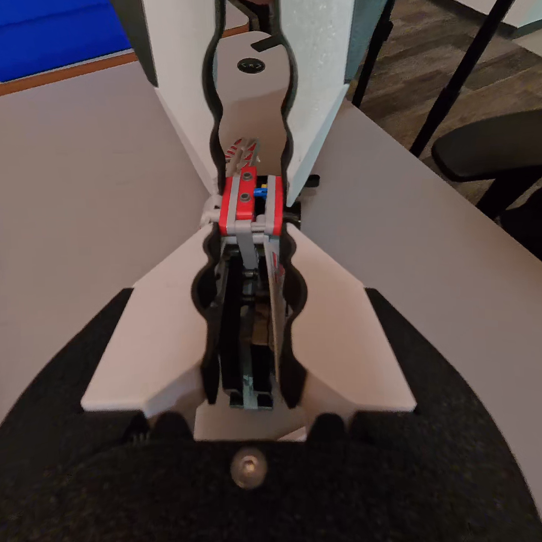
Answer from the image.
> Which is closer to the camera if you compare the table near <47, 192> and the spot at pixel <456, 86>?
The table near <47, 192>.
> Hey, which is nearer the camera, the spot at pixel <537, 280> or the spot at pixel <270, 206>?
The spot at pixel <270, 206>.
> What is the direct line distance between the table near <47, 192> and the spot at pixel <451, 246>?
356 millimetres.
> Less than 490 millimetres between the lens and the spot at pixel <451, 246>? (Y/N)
Y.
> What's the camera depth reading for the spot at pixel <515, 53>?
1950 millimetres.
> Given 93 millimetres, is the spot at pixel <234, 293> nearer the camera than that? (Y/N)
N.
